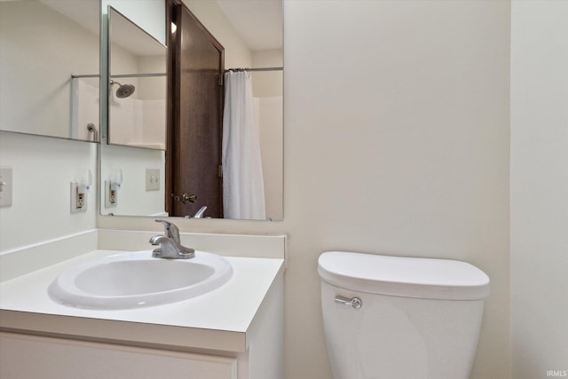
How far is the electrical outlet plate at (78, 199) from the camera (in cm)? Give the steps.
Opposite edges: (76, 182), (76, 213)
Actual span ~ 11.3 cm
Span in the image = 213 - 182 = 31 px
Focal length ~ 290 px
Depth = focal length * actual span / span in the image = 290 * 11.3 / 31 = 105.7 cm
